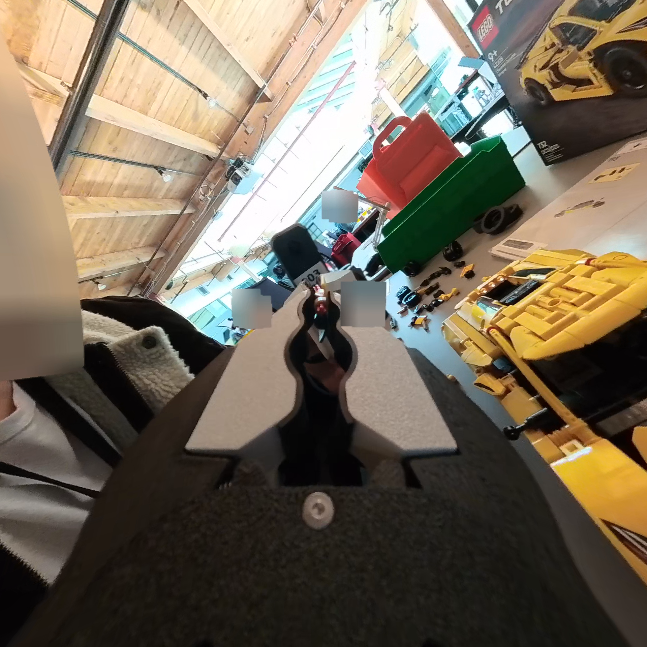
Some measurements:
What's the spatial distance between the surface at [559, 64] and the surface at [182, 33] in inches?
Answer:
approximately 160.9 inches
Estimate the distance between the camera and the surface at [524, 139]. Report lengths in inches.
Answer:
approximately 28.3 inches
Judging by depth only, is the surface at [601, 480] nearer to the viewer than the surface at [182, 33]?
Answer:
yes
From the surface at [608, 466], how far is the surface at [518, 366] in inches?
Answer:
approximately 2.2 inches
